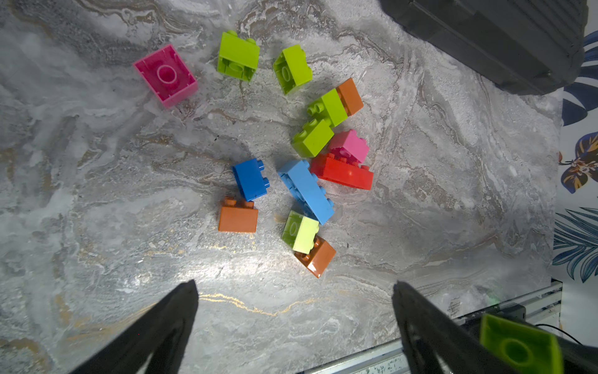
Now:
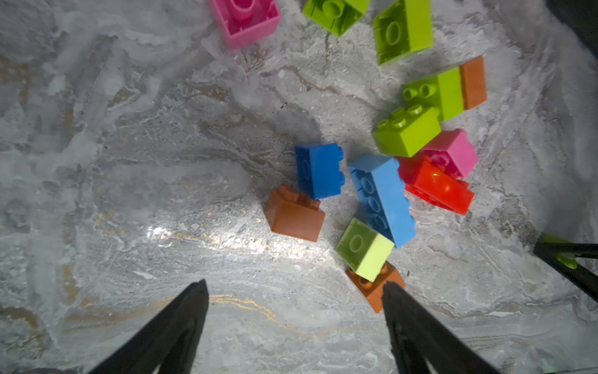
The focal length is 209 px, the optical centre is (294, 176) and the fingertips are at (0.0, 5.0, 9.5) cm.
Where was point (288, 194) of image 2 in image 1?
[227, 202]
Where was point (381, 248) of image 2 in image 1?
[309, 227]
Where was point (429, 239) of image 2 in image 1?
[358, 215]
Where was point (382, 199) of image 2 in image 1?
[301, 191]
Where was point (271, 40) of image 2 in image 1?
[197, 94]
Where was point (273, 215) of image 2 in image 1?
[219, 220]
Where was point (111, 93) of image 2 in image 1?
[79, 156]
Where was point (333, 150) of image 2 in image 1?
[254, 163]
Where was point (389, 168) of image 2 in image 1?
[302, 167]
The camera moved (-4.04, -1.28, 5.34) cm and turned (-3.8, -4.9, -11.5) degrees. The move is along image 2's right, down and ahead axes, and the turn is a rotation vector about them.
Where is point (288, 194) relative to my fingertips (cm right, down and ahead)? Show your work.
Match in image 1: (227, 202)
Lens distortion: small
Corrected for the turn = (227, 202) rotated by (3.8, 4.9, 11.5) degrees = (244, 176)
Disparity in x = 244 - 288 = -44 px
Pixels from centre = 244 - 294 = -50 px
Depth = (focal length * move right - pixels from centre * move ahead) / disparity = (209 * (-4.04) - (-50) * 5.34) / (-44) = (-844.36 - (-267)) / (-44) = -577.36 / (-44) = 13.1 cm
Right of the camera = (x - centre x) * depth / focal length = (288 - 294) * 13.1 / 209 = -0.4 cm
Down from the camera = (y - centre y) * depth / focal length = (194 - 176) * 13.1 / 209 = 1.1 cm
Offset = (right, down, depth) - fingertips = (-0.4, 1.1, 13.1) - (0.0, 5.0, 9.5) = (-0.4, -3.9, 3.6) cm
Would the fingertips close on that exact spot? no
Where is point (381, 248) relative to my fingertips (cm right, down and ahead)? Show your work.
Match in image 1: (309, 227)
Lens distortion: small
Corrected for the turn = (309, 227) rotated by (3.8, 4.9, 11.5) degrees = (318, 217)
Disparity in x = 318 - 381 = -63 px
Pixels from centre = 318 - 294 = 24 px
Depth = (focal length * move right - pixels from centre * move ahead) / disparity = (209 * (-4.04) - 24 * 5.34) / (-63) = (-844.36 - 128.16) / (-63) = -972.52 / (-63) = 15.4 cm
Right of the camera ~ 6.4 cm
Down from the camera ~ 5.0 cm
Offset = (right, down, depth) - fingertips = (6.4, 5.0, 15.4) - (0.0, 5.0, 9.5) = (6.4, 0.0, 5.9) cm
Would the fingertips close on that exact spot? no
